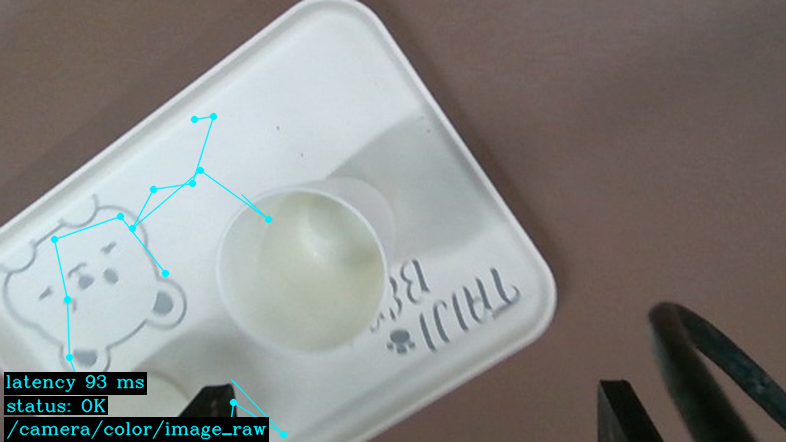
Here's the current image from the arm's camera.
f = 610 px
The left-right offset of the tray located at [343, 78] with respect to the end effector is 4.9 centimeters left.
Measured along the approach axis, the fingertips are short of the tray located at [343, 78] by 17.8 centimeters.
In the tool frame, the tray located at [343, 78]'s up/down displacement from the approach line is 8.8 centimeters up.
